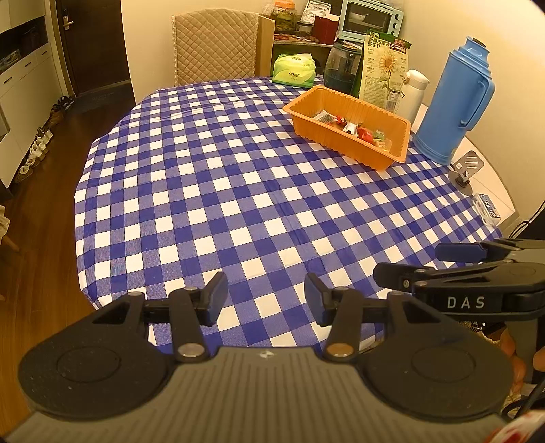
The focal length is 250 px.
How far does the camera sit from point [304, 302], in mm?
319
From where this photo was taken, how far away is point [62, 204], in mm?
1296
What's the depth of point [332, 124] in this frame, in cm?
60.0
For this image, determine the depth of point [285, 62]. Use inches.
27.5
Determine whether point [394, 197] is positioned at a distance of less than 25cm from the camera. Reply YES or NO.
NO.
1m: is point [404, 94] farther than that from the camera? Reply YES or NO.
NO.
